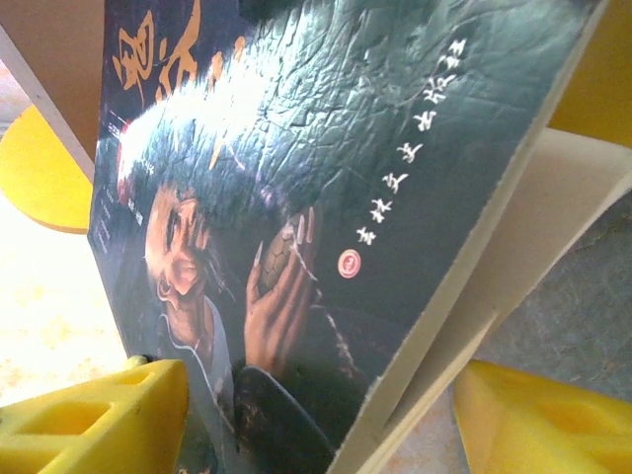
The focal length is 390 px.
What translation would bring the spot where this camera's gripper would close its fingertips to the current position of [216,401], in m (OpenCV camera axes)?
(-0.027, 0.008, 0.005)

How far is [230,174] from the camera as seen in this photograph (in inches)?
3.99

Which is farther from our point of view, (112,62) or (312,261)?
(112,62)

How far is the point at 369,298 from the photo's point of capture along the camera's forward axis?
0.063 meters

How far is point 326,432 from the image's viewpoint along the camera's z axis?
6.9 cm

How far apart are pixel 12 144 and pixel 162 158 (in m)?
0.347

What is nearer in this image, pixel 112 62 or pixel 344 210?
pixel 344 210

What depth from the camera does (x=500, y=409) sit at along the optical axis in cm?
7.1

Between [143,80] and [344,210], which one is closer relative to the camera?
[344,210]

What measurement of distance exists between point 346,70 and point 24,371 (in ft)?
2.569

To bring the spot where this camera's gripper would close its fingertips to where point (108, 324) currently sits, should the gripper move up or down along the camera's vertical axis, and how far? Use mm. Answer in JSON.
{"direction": "down", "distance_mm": 123}

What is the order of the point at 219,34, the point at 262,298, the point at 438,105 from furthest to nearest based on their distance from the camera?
the point at 219,34 → the point at 262,298 → the point at 438,105

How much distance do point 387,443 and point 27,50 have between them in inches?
9.61

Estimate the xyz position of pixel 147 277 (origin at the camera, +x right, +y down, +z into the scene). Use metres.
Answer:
(-0.065, 0.017, 0.144)

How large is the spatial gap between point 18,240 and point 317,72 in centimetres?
85.3

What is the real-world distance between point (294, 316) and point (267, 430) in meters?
0.026

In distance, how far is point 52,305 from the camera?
673 mm

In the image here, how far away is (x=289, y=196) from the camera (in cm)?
8.1

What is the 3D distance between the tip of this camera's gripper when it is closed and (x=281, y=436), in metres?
0.019

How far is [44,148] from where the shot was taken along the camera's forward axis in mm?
378

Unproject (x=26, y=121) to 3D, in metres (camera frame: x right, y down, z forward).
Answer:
(-0.300, -0.114, 0.391)

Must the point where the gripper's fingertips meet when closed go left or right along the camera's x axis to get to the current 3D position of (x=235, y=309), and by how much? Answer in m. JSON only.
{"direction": "left", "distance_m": 0.021}

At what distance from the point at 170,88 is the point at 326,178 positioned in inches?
3.65

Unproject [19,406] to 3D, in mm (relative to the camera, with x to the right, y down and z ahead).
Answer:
(-54, 31, 68)

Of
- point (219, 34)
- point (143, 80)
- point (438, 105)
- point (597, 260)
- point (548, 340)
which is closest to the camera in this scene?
point (438, 105)

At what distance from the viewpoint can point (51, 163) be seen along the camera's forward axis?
1.217 ft

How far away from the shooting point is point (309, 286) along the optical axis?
0.246 feet
